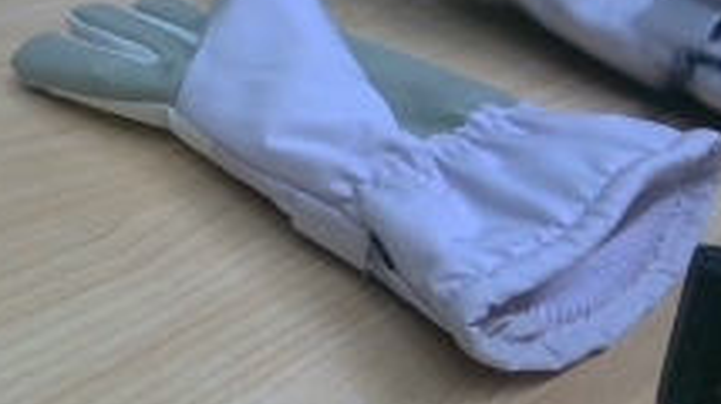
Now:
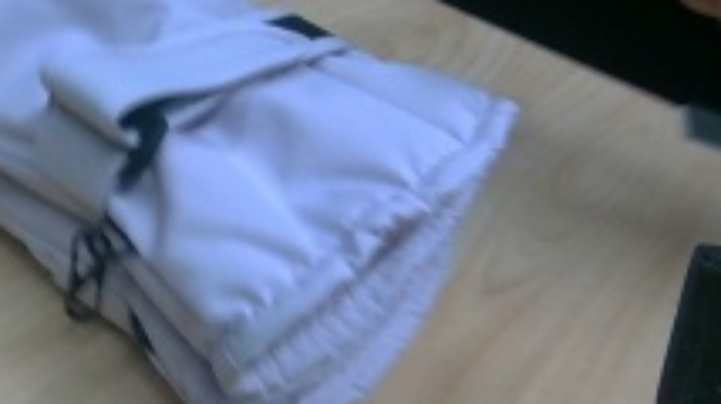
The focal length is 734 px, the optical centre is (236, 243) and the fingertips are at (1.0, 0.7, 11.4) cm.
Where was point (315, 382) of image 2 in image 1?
[563, 322]
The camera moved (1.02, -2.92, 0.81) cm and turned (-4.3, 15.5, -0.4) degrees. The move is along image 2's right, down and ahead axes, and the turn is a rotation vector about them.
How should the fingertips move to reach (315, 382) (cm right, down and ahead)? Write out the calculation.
In image 1: (563, 322)
Lens distortion: small
With the camera's turn undone = (563, 322) rotated by (4.3, -15.5, 0.4) degrees = (344, 264)
Disparity in y = 264 − 382 = -118 px
Pixels from centre = 264 − 243 = 21 px
Depth = (focal length × move down − pixels from centre × move ahead) ÷ disparity = (734 × (-2.92) − 21 × 0.81) ÷ (-118) = (-2143.28 − 17.01) ÷ (-118) = -2160.29 ÷ (-118) = 18.3 cm
Right of the camera = (x − centre x) × depth ÷ focal length = (315 − 236) × 18.3 ÷ 734 = 2.0 cm
Down from the camera = (y − centre y) × depth ÷ focal length = (382 − 243) × 18.3 ÷ 734 = 3.5 cm
From the fingertips = (right, down, depth) − fingertips = (2.0, 3.5, 18.3) − (1.0, 0.7, 11.4) = (1.0, 2.8, 6.9) cm
Is that point where the fingertips would close? no
